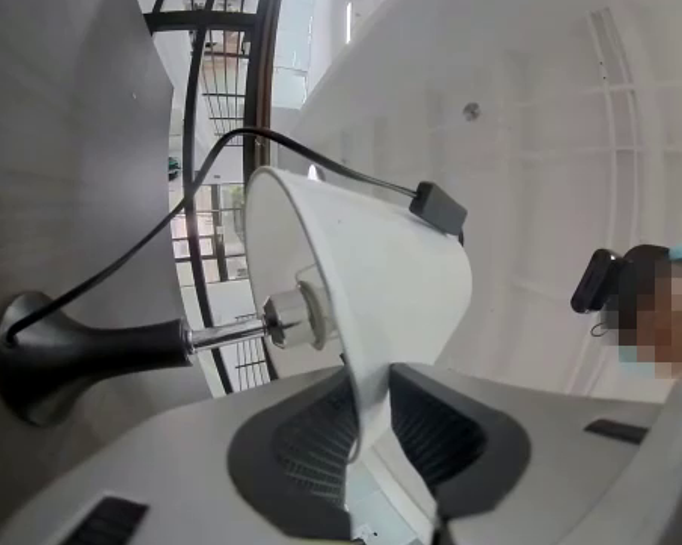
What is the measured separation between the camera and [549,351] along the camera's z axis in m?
2.013

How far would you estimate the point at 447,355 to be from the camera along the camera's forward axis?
141.02 inches

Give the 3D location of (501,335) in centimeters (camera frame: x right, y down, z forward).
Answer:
(217.2, 90.3, 264.4)

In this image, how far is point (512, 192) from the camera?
7.055 feet

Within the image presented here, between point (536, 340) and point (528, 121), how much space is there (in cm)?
255.1

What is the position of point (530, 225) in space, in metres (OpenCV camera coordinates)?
(2.152, -0.505, 2.064)

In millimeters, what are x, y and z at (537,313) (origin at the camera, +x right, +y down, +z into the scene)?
(2321, 527, 2146)

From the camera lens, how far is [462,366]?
3.322 m

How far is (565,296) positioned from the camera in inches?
71.27

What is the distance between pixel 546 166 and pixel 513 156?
0.408 m

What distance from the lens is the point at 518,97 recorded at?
1.621 metres

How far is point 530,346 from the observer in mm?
2263

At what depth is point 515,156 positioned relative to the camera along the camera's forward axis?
1959mm

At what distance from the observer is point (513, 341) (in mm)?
2489
